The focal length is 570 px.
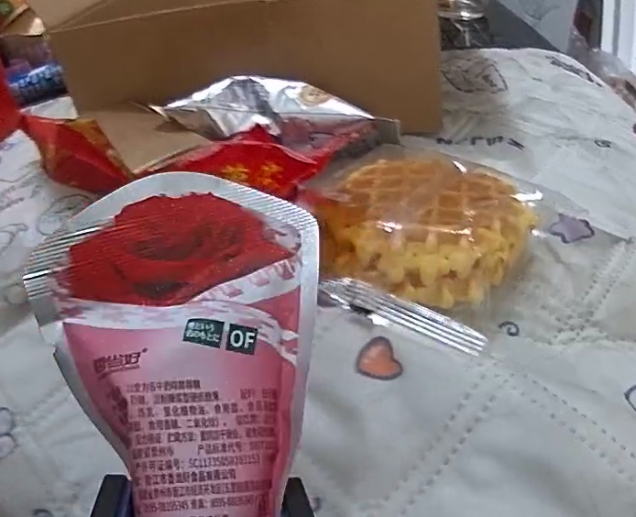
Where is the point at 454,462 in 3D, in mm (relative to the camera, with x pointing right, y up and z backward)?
(42, -57, -154)

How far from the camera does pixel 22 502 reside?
157 mm

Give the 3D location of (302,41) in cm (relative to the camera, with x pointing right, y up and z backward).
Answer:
(-0.4, 11.8, -29.2)

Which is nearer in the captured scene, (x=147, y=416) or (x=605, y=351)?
(x=147, y=416)

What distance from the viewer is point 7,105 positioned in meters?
0.414

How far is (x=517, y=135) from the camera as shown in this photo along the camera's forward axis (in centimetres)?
30.8

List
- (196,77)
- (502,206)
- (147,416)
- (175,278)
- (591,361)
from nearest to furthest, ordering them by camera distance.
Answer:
(147,416), (175,278), (591,361), (502,206), (196,77)

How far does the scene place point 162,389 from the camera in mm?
109

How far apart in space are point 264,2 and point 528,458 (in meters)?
0.246

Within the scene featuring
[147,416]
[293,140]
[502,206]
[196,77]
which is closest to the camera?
[147,416]

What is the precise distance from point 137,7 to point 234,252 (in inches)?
14.78

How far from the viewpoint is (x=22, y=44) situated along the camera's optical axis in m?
0.488

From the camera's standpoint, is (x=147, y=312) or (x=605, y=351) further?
(x=605, y=351)

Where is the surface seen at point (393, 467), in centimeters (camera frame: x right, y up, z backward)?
(2.4, -6.0, -15.8)

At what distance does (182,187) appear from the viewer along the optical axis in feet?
0.443

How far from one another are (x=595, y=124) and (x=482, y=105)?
0.075 meters

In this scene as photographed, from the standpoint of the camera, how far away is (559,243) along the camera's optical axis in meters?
0.231

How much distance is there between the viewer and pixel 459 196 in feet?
0.728

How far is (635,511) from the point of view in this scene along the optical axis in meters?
0.129

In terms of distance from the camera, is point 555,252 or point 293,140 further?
point 293,140

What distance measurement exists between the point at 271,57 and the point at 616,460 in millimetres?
255

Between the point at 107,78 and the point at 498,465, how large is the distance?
304mm

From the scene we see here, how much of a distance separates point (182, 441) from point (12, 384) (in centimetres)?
13.6
